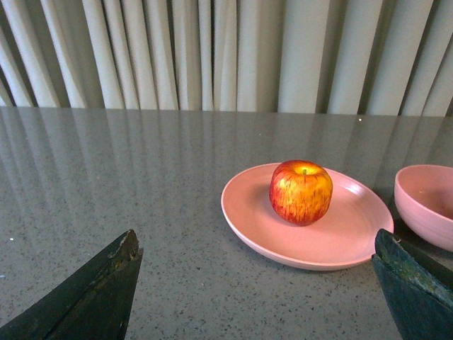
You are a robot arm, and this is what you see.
Q1. Which direction, left or right, would the apple travel in this view if relocated to the gripper's other side?
A1. left

Q2. On which side of the apple, right or left as the camera sees it, should a brace go so it doesn't tip when the gripper pulls it sideways?
A2. left

Q3. Assuming grippers parked at each side edge of the image and the closer one picks things up, will the left gripper pick up the plate located at [338, 242]?
A3. no

